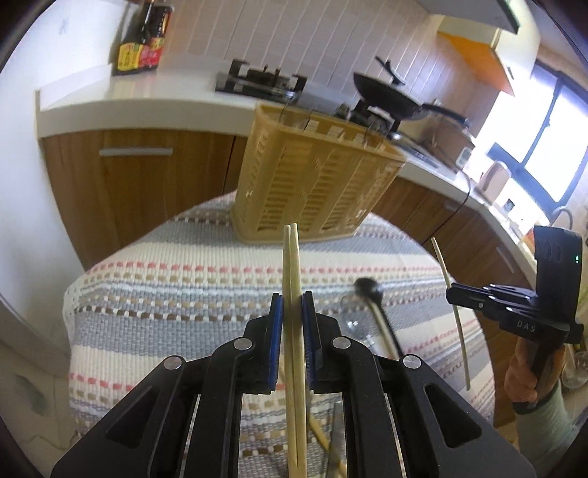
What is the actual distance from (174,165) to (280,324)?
1.196ft

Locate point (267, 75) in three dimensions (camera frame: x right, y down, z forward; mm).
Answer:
(-71, -445, 499)

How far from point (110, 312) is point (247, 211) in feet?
0.578

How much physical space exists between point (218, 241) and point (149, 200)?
249mm

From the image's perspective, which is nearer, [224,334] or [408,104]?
[224,334]

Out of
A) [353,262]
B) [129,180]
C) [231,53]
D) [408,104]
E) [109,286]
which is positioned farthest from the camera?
[231,53]

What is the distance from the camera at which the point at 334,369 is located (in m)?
0.069

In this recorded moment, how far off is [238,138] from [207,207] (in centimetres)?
14.6

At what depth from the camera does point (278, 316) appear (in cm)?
10.0

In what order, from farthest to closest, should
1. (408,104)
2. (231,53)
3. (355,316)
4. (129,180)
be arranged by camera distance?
1. (231,53)
2. (408,104)
3. (129,180)
4. (355,316)

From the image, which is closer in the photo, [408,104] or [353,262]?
[353,262]

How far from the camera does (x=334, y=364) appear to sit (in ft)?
0.233

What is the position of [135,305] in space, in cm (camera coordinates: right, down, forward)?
(-14.8, 6.1, 16.7)

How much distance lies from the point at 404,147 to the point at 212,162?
0.559 meters

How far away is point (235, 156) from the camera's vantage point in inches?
14.97

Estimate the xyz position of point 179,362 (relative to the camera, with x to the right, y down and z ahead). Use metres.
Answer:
(-0.041, 0.043, 0.064)

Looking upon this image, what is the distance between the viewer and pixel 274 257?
0.266m

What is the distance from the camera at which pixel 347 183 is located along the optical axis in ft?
0.788

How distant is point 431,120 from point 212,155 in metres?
1.308

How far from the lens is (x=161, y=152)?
314mm

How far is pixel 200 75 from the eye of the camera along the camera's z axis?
1.565ft

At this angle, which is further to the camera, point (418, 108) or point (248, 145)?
point (418, 108)

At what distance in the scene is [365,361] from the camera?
67mm
